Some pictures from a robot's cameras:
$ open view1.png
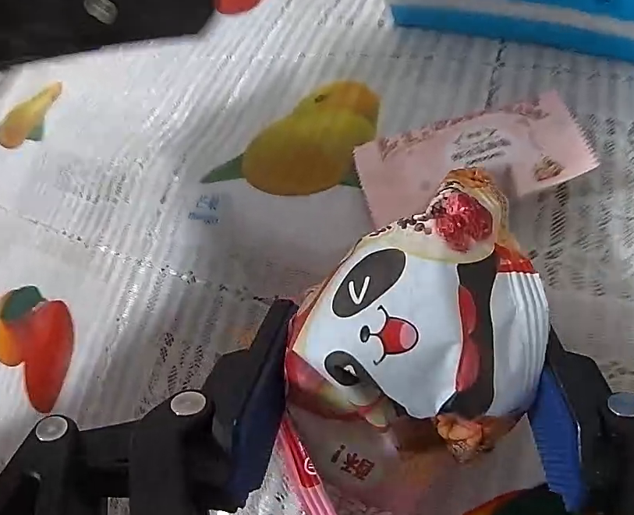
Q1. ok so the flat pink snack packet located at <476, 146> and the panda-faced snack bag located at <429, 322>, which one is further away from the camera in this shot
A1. The flat pink snack packet

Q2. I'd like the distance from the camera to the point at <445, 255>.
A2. 87 mm

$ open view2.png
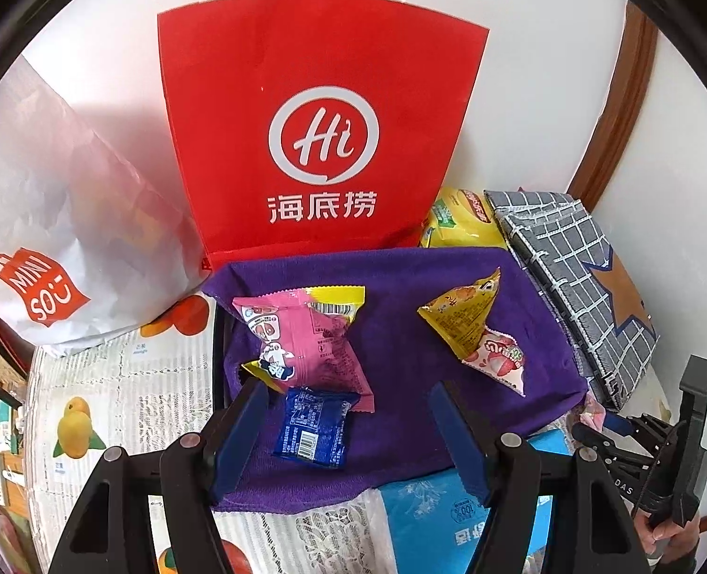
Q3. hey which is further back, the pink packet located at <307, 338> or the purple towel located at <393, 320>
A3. The purple towel

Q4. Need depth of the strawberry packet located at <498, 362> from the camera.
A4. 229 mm

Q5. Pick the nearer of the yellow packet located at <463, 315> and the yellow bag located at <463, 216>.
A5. The yellow packet

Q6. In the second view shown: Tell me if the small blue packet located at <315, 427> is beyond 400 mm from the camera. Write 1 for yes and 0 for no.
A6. 0

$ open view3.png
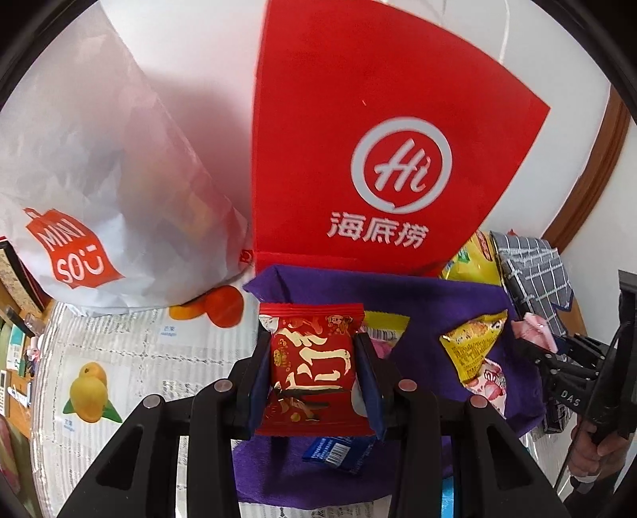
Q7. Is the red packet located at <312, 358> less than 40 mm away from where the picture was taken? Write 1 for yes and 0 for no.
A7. 0

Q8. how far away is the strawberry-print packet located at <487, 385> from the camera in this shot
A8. 191 mm

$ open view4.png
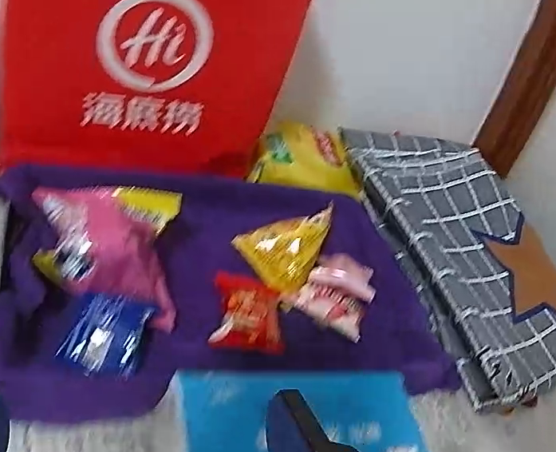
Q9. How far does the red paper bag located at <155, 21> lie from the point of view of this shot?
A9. 327 mm

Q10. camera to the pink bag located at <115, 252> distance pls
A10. 294 mm

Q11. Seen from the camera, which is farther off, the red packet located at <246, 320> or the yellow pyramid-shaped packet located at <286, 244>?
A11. The yellow pyramid-shaped packet

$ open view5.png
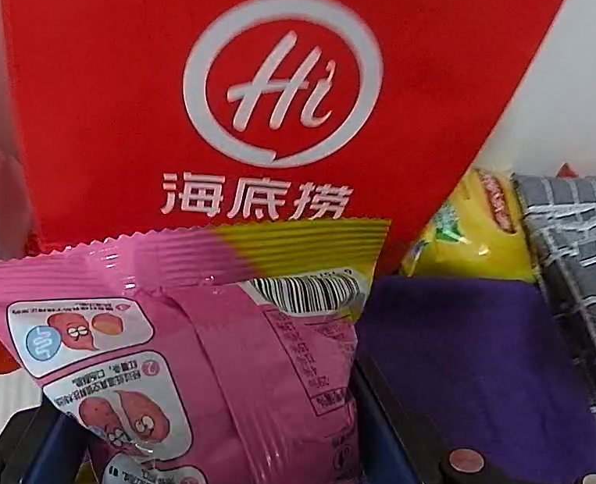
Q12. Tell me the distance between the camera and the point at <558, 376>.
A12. 292 mm

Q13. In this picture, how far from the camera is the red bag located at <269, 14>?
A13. 162 mm

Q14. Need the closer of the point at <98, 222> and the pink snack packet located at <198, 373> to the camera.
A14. The pink snack packet located at <198, 373>

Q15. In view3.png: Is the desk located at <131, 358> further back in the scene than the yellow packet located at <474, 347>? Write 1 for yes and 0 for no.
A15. 0

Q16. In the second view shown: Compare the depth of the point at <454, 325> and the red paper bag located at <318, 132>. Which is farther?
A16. The point at <454, 325>

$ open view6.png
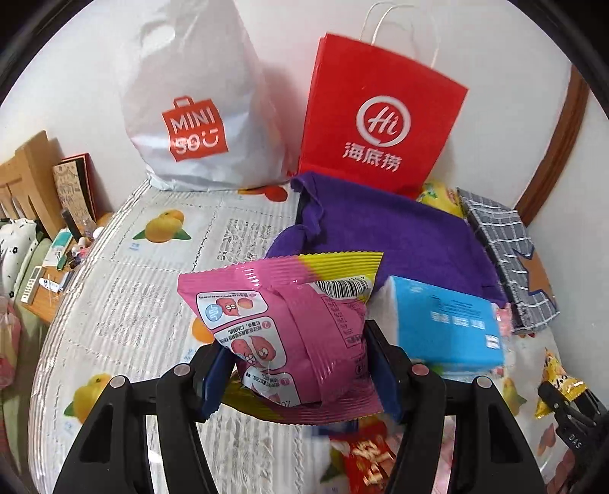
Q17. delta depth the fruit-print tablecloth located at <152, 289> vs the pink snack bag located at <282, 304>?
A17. 127 mm

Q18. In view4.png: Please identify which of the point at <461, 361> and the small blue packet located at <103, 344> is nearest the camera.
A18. The small blue packet located at <103, 344>

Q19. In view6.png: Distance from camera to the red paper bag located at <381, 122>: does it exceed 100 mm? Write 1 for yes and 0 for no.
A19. 1

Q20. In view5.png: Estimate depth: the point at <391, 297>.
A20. 300 mm

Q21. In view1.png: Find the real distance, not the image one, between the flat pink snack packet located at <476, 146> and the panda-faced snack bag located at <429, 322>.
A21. 79 mm

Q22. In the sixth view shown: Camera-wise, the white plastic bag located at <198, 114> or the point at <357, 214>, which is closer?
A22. The white plastic bag located at <198, 114>

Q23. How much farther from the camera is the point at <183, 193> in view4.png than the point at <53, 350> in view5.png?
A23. 341 mm

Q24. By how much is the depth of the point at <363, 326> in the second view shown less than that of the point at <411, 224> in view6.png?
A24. 104 mm

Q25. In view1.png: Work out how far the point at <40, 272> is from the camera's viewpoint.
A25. 216 mm

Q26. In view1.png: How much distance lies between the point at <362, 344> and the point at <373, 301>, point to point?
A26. 8 mm

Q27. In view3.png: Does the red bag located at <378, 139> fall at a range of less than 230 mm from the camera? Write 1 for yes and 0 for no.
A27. 1

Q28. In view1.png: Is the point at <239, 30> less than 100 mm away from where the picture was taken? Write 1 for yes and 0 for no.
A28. 0

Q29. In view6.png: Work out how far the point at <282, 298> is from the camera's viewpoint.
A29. 92 mm

